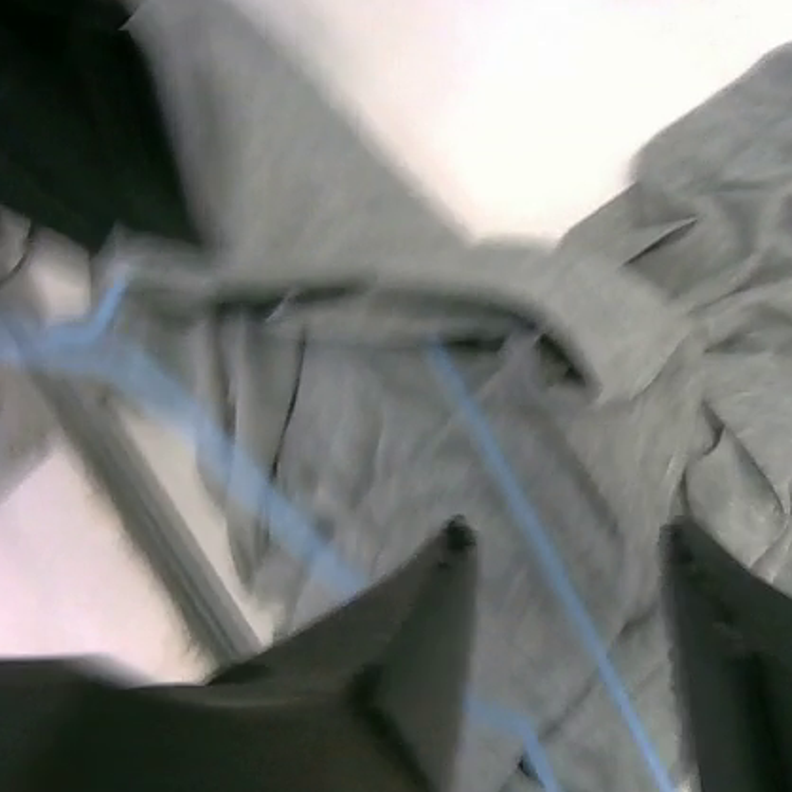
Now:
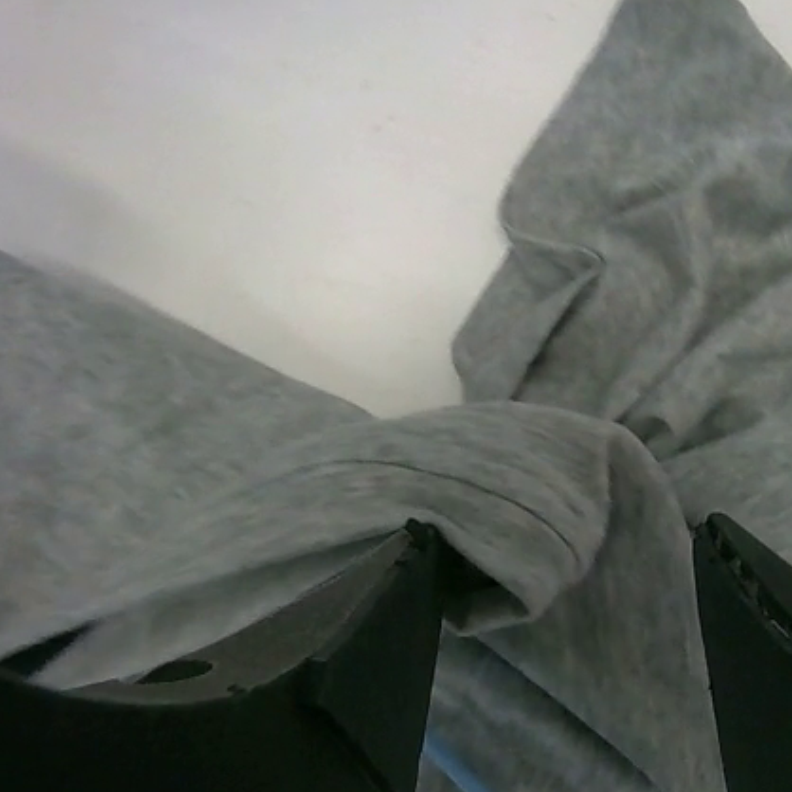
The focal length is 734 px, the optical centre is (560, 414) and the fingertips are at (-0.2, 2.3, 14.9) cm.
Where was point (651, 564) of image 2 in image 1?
[669, 406]
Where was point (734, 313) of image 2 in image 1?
[772, 281]
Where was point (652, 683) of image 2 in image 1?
[641, 478]
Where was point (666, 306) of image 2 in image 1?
[731, 260]
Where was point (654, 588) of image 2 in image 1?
[664, 421]
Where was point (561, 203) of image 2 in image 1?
[680, 170]
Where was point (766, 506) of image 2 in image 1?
[750, 400]
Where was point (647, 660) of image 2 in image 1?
[641, 463]
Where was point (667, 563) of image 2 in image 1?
[680, 409]
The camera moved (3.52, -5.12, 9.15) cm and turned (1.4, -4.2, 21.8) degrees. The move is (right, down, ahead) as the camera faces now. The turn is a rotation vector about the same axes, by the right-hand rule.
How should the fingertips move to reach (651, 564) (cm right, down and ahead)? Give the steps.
Same point in image 1: (669, 406)
Lens distortion: small
Without the rotation = (669, 406) rotated by (-1.4, 4.2, -21.8) degrees = (716, 373)
Shift in y = 373 − 564 = -191 px
Pixels from centre = 373 − 414 = -41 px
Depth = (focal length × move down − pixels from centre × move ahead) / shift = (734 × (-5.12) − (-41) × 9.15) / (-191) = (-3758.08 − (-375.15)) / (-191) = -3382.93 / (-191) = 17.7 cm
Right of the camera = (x − centre x) × depth / focal length = (651 − 560) × 17.7 / 734 = 2.2 cm
Down from the camera = (y − centre y) × depth / focal length = (564 − 414) × 17.7 / 734 = 3.6 cm
From the fingertips = (right, down, depth) − fingertips = (2.2, 3.6, 17.7) − (-0.2, 2.3, 14.9) = (2.4, 1.3, 2.8) cm
Between the fingers? no
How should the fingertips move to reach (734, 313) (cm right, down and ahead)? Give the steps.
Same point in image 1: (772, 281)
Lens distortion: small
Without the rotation = (772, 281) rotated by (-1.4, 4.2, -21.8) degrees = (766, 216)
Shift in y = 216 − 313 = -97 px
Pixels from centre = 216 − 414 = -198 px
Depth = (focal length × move down − pixels from centre × move ahead) / shift = (734 × (-5.12) − (-198) × 9.15) / (-97) = (-3758.08 − (-1811.7)) / (-97) = -1946.38 / (-97) = 20.1 cm
Right of the camera = (x − centre x) × depth / focal length = (734 − 560) × 20.1 / 734 = 4.8 cm
Down from the camera = (y − centre y) × depth / focal length = (313 − 414) × 20.1 / 734 = -2.8 cm
From the fingertips = (right, down, depth) − fingertips = (4.8, -2.8, 20.1) − (-0.2, 2.3, 14.9) = (5.0, -5.1, 5.2) cm
Between the fingers? no
